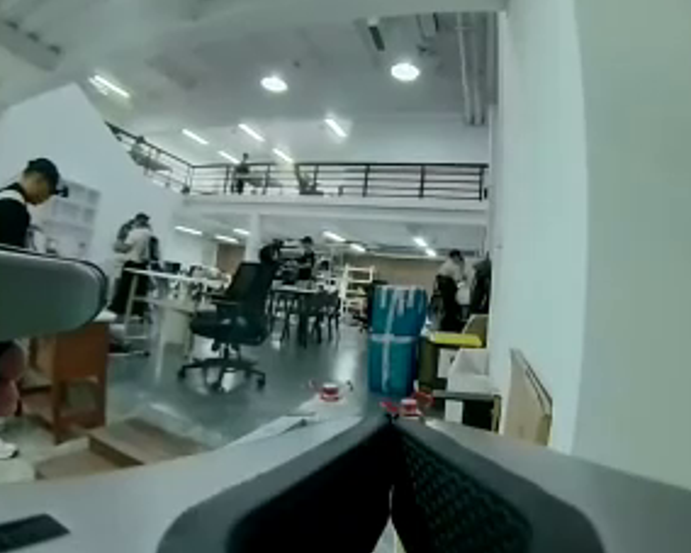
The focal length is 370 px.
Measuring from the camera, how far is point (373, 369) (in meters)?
3.08

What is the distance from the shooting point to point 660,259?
11.15 inches

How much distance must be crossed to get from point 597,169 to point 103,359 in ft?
8.78

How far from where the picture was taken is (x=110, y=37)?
2.31m

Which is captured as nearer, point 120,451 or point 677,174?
point 677,174

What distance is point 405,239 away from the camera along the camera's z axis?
14.501 ft

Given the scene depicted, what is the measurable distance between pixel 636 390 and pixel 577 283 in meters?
0.12

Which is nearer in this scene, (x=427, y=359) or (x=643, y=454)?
(x=643, y=454)

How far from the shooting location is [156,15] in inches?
84.23

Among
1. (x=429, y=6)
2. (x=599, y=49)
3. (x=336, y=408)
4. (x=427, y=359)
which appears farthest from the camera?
(x=427, y=359)

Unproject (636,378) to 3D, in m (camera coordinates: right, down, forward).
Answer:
(0.276, 0.109, 0.287)

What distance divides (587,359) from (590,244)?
113mm

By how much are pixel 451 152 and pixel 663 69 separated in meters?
4.21

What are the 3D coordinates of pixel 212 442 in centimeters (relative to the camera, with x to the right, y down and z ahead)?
(-76.5, 95.1, 202.0)

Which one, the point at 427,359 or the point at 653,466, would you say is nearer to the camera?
the point at 653,466

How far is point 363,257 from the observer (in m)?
4.62

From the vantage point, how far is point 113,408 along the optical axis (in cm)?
228.2

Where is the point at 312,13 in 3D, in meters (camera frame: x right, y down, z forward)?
(-0.240, -1.567, 1.868)

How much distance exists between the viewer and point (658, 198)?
0.28 m

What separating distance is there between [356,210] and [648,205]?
4187mm

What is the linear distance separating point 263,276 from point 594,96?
9.547ft

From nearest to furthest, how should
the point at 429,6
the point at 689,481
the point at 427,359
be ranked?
the point at 689,481
the point at 429,6
the point at 427,359

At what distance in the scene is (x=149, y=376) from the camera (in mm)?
2997
